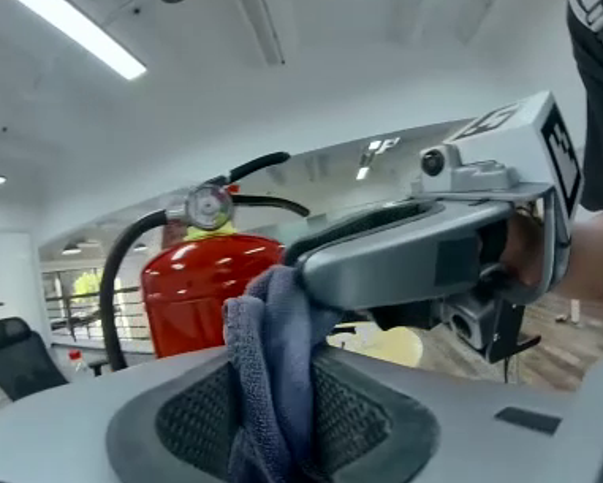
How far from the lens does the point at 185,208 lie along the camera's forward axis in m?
0.163

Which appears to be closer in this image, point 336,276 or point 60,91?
point 336,276

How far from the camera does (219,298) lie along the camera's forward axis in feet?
0.451

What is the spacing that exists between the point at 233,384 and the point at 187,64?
3.432m

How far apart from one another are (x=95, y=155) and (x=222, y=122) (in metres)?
2.180

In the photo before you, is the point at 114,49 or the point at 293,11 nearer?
the point at 114,49

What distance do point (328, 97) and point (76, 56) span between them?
9.805ft

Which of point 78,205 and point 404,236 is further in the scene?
point 78,205

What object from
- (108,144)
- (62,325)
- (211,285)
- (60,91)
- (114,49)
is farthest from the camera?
(62,325)

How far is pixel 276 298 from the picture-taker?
0.293 ft

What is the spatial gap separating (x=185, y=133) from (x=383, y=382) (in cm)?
331.5

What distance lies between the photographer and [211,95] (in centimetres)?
257.3

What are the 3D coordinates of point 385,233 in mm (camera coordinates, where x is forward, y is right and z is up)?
(98, 35, 3)

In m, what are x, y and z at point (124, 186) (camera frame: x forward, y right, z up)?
(2.811, -2.525, 0.788)

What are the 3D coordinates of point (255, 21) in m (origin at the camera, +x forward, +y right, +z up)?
(1.875, -0.401, 2.267)

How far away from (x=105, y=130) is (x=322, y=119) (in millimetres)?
3194

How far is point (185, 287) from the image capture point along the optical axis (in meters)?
0.134

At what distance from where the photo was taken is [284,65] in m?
2.498

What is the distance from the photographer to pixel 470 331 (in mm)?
124

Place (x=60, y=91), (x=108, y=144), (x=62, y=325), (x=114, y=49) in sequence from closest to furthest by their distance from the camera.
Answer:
(x=114, y=49), (x=60, y=91), (x=108, y=144), (x=62, y=325)

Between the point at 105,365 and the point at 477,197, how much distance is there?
5.999 ft

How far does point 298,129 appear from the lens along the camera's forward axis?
2.633 metres

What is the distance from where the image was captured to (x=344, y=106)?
2574 mm
